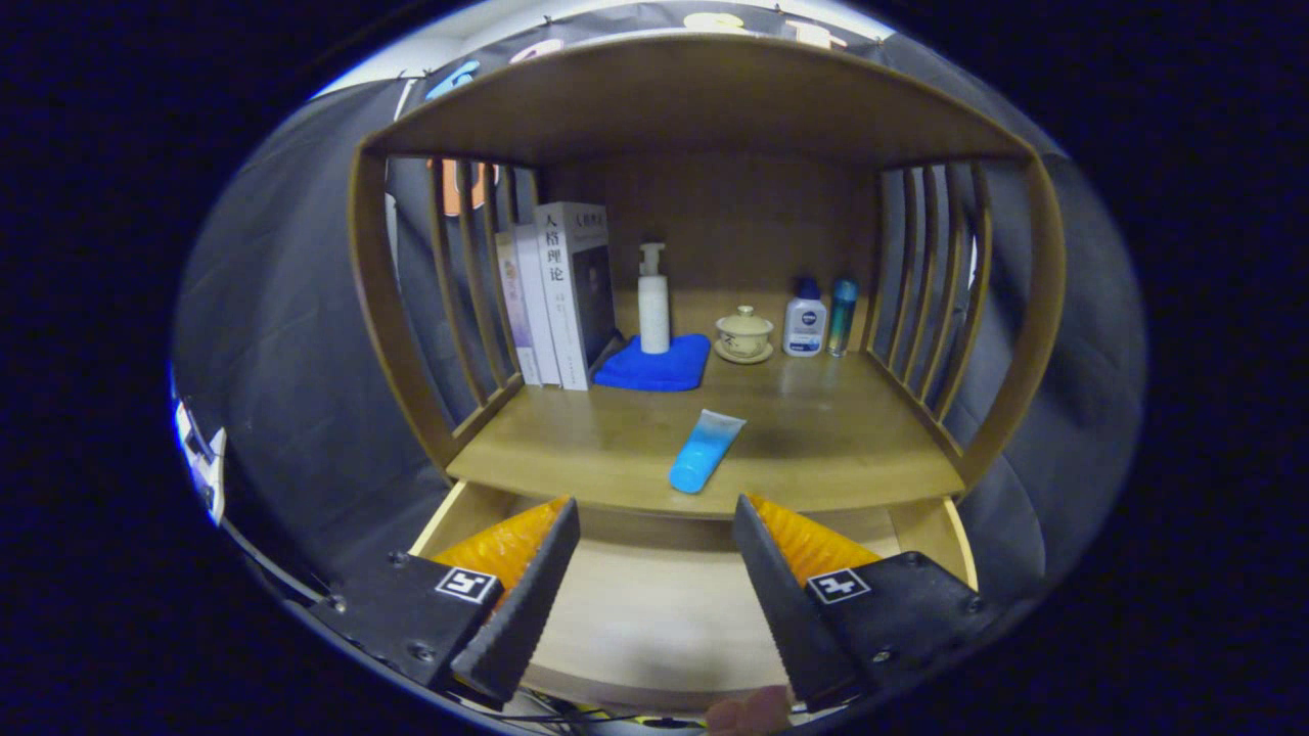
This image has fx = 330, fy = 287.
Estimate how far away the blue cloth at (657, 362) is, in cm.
44.1
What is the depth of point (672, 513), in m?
0.237
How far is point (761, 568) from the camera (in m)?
0.099
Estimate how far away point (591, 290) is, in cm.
41.8
